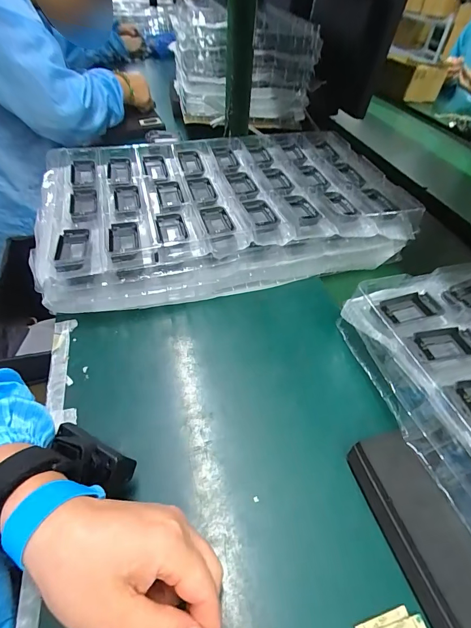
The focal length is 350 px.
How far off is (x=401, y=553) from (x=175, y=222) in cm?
40.3

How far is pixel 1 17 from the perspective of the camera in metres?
0.475

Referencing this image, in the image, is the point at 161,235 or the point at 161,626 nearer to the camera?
the point at 161,626

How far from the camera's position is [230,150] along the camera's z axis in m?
0.563

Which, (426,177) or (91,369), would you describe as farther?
(426,177)

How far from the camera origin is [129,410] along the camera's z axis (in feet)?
1.153

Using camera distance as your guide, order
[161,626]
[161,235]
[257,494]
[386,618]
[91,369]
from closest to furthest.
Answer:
[161,626] → [386,618] → [257,494] → [91,369] → [161,235]

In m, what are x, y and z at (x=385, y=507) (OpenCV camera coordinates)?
(0.117, 0.151, 0.274)

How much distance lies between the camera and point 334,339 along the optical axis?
42.4cm

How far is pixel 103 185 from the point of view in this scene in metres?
0.479

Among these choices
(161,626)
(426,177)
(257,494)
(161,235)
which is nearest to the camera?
(161,626)

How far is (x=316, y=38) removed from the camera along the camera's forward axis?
2.013 ft

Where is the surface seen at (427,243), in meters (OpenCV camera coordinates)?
(0.457, -0.168, 0.838)

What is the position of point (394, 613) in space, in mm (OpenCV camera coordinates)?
(112, 211, 248)

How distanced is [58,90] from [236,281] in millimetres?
446

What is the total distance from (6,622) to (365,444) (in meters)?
0.301

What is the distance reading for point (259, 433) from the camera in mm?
343

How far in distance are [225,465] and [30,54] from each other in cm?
63.5

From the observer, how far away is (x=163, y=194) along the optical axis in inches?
19.63

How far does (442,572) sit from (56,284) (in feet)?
1.378

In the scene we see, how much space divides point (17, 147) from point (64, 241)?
0.409 meters

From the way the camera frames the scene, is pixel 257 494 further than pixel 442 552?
Yes

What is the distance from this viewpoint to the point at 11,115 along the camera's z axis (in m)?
0.622
